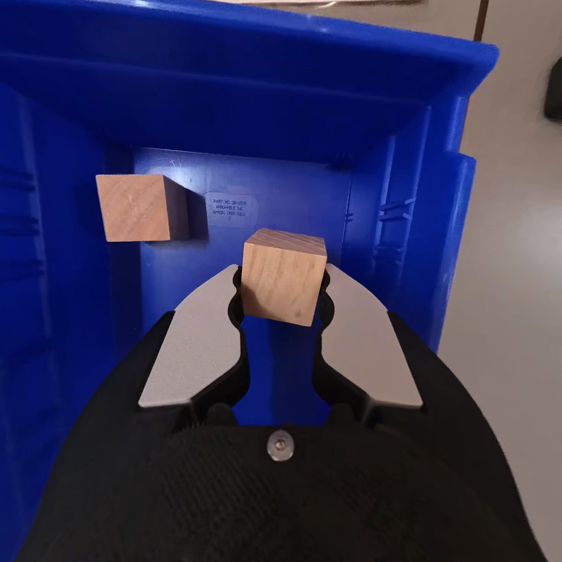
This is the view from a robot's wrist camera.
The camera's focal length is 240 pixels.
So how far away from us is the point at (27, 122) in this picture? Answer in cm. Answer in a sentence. The camera is 12.0 centimeters from the point at (27, 122).
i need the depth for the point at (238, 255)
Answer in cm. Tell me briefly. 18.8 centimeters, roughly.
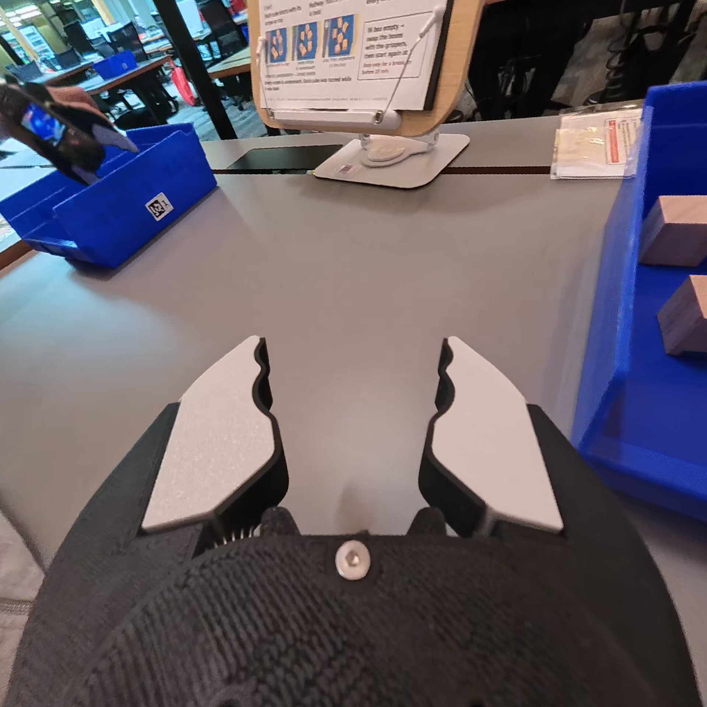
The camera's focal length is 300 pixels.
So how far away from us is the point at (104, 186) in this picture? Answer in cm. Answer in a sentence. The camera is 43.0 centimeters from the point at (104, 186).
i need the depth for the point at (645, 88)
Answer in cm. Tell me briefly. 131.0 centimeters, roughly.
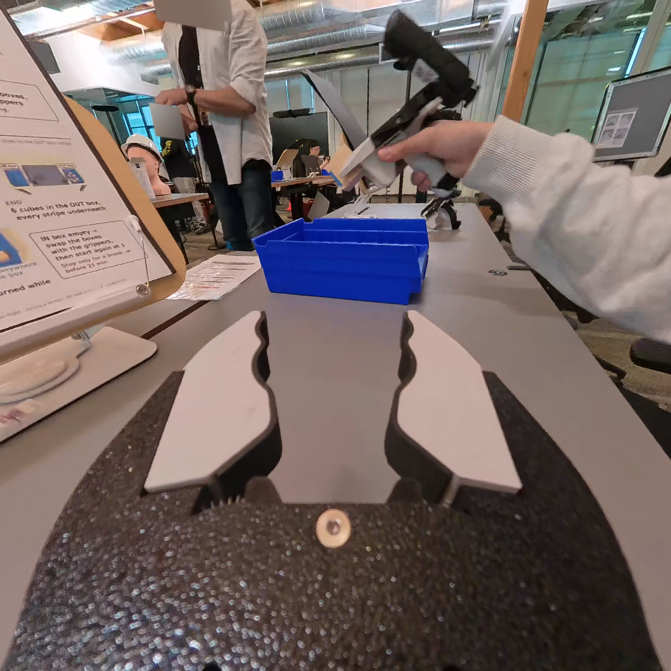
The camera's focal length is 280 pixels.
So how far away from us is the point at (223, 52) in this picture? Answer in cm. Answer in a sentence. The camera is 136.5 centimeters from the point at (223, 52).
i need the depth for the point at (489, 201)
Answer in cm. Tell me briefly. 277.0 centimeters, roughly.
